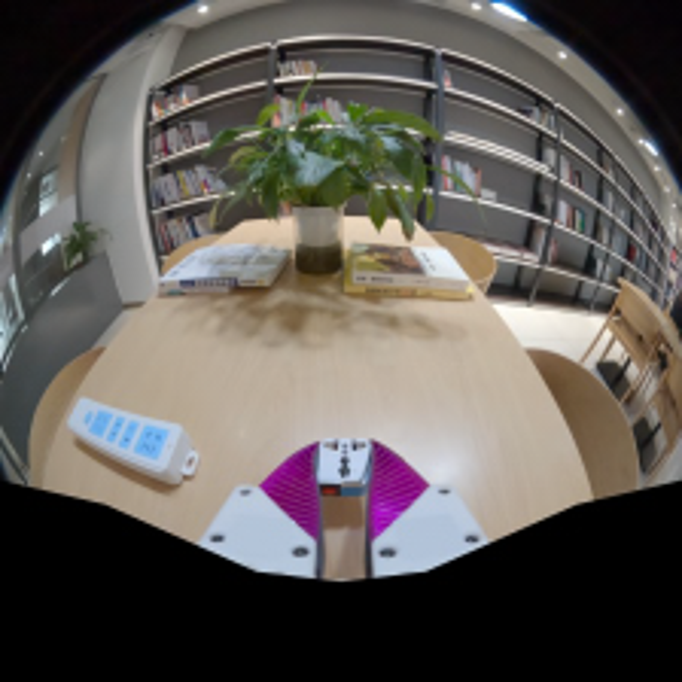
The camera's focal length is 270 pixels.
Measured from the camera, the spot at [461, 488] is 18 cm away.
In this photo, of the spot at [476, 439] and the spot at [202, 324], the one closer to the camera is the spot at [476, 439].
Along the camera's viewing axis, the spot at [394, 162] is 27 cm out.
Measured point to point, the spot at [476, 439] and the spot at [497, 229] are 229 cm apart.
Between the spot at [202, 412] and the spot at [461, 488], the distance is 26 cm.
Between the spot at [202, 412] and the spot at [497, 229], the one closer to the camera is the spot at [202, 412].
Straight-line distance, the spot at [205, 348] to the spot at [394, 162]: 35 cm.
The distance from the camera to the spot at [205, 348] comes out to 33 cm.
